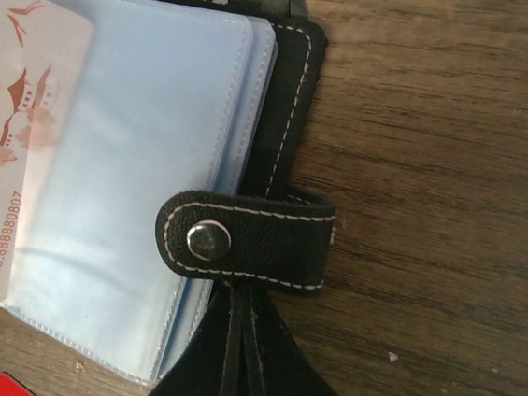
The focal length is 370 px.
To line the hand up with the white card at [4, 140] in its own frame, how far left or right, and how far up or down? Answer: Left by 6.2 centimetres, up by 4.0 centimetres
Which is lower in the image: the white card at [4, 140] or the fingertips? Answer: The fingertips
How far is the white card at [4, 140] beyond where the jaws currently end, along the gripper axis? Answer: 1.7 centimetres
